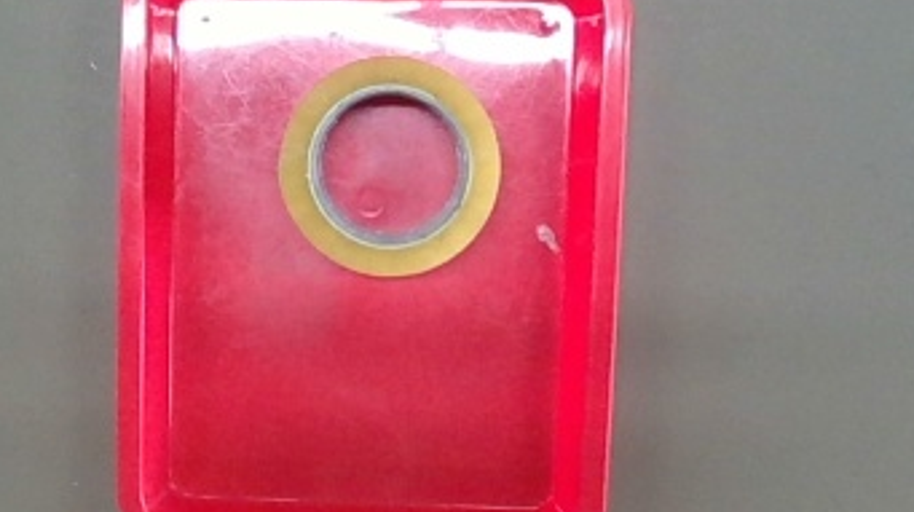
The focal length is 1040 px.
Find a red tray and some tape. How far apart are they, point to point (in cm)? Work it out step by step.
Red tray: at (384, 395), depth ≈ 58.5 cm
Tape: at (371, 253), depth ≈ 52.8 cm
Difference across the image ≈ 8.2 cm
Depth difference = 58.5 − 52.8 = 5.7 cm
Straight-line distance = √(difference across the image² + depth difference²) = √(8.2² + 5.7²) = 10.0 cm
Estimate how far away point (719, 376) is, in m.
0.58
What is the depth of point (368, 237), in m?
0.54
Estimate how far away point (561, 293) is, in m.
0.58
